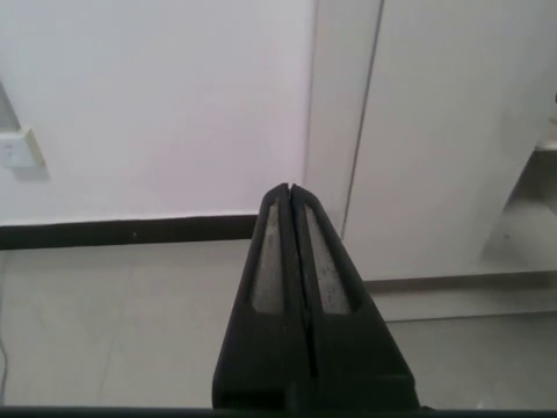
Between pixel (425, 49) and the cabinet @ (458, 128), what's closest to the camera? pixel (425, 49)
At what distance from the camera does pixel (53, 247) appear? 29.1 in
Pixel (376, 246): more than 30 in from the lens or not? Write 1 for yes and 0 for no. 0
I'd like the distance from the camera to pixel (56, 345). 24.1 in
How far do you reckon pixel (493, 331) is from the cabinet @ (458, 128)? 17.1 in
